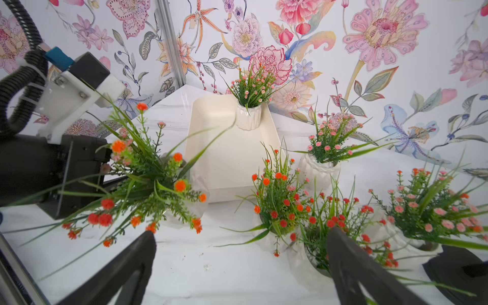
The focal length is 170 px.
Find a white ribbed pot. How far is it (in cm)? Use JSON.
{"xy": [248, 120], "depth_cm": 57.4}
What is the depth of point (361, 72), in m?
0.47
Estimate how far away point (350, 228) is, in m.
0.24
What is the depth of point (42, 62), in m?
0.15
